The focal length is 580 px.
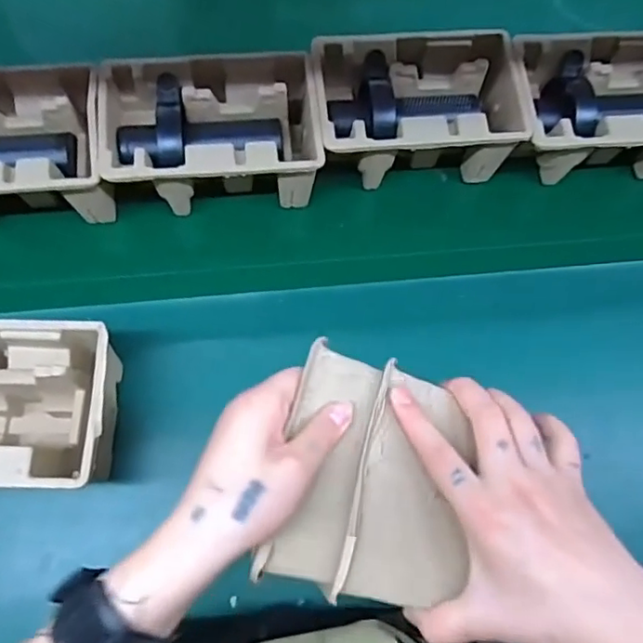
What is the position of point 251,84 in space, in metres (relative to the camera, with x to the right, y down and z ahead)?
(-0.077, -0.260, 0.637)

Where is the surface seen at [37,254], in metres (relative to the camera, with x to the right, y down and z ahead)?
(-0.342, -0.081, 0.701)

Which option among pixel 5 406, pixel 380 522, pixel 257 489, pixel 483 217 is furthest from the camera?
pixel 483 217

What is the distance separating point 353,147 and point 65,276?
389 mm

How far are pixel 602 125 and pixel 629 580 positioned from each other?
511 millimetres

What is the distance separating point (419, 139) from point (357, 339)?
23.6 cm

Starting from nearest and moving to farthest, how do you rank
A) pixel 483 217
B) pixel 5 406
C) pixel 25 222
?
1. pixel 5 406
2. pixel 25 222
3. pixel 483 217

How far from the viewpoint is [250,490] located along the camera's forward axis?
0.29 metres

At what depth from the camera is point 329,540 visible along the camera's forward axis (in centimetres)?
32.9

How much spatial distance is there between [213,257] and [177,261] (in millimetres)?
45

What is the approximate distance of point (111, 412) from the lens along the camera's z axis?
0.58m

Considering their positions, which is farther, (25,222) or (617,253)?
(617,253)

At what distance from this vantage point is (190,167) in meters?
0.58

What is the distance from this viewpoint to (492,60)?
2.136ft

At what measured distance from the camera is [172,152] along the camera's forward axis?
598mm

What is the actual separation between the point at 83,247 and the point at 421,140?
418 mm

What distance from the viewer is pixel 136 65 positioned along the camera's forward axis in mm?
611

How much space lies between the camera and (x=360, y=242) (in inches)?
29.61

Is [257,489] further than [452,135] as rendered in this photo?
No

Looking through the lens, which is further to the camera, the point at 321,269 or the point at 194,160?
the point at 321,269

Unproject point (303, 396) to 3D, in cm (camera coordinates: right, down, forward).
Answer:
(-1.1, 4.4, 34.5)

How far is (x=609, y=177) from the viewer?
2.413 feet

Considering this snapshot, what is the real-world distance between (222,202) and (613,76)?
48.6cm
